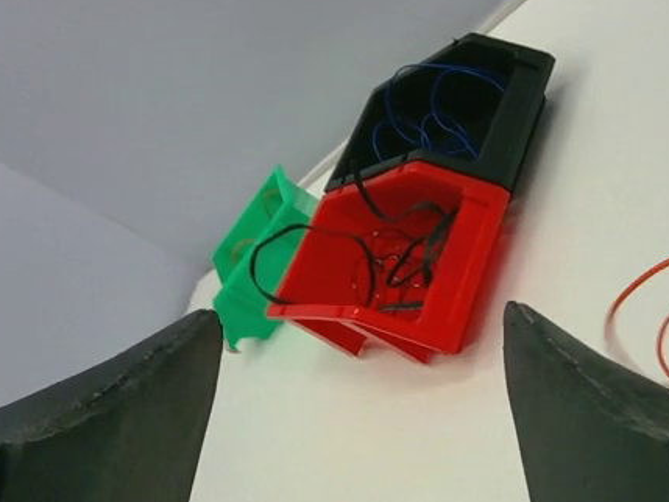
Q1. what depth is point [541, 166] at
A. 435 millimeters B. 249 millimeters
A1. A

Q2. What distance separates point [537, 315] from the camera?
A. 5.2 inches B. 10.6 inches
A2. A

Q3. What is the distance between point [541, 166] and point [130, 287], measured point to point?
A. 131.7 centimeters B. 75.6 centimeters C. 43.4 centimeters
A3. B

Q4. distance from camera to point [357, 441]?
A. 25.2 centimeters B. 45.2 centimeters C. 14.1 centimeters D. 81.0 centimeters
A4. B

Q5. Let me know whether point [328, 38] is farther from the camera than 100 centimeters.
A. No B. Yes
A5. A

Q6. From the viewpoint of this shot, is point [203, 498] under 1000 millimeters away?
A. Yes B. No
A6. A

